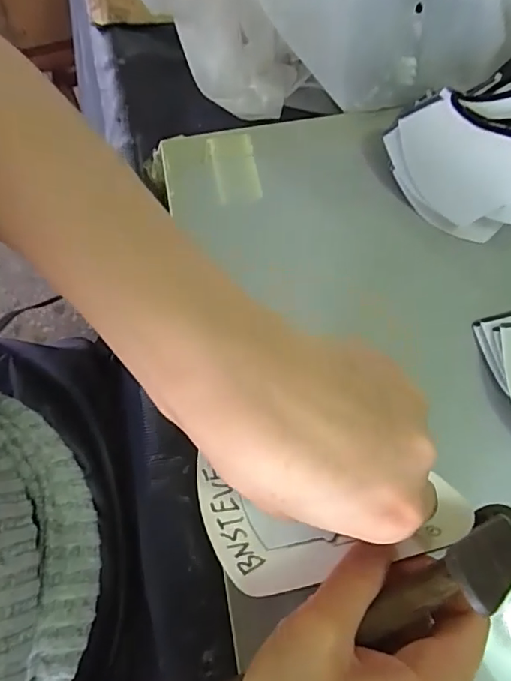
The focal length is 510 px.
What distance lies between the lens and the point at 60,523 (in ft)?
1.066

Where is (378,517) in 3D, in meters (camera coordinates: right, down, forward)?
(0.042, 0.060, 0.164)

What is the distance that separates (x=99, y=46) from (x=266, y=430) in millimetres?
360

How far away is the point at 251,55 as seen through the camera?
0.353 metres

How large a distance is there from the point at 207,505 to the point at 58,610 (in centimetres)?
13.6

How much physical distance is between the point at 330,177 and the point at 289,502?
23.1 centimetres

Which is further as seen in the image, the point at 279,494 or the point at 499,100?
the point at 499,100

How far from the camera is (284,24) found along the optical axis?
316 millimetres

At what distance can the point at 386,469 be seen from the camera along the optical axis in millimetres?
163

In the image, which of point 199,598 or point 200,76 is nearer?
point 199,598

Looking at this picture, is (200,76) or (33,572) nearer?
(33,572)

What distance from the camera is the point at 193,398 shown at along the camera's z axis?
17.0cm

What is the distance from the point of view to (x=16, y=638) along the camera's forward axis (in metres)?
0.253

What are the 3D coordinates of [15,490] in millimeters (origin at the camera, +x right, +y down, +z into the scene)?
(-133, 86, 297)

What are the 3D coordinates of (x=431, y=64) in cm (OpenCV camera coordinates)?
(11.2, -17.2, 31.4)

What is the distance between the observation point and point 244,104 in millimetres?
349

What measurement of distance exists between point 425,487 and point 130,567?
291 mm

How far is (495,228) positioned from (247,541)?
0.736 ft

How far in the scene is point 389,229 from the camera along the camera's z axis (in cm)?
31.7

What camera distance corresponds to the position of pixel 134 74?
14.94 inches

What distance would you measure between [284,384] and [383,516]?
0.056 m

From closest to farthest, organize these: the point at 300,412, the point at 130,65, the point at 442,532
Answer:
1. the point at 300,412
2. the point at 442,532
3. the point at 130,65

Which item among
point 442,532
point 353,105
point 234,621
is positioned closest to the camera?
point 442,532
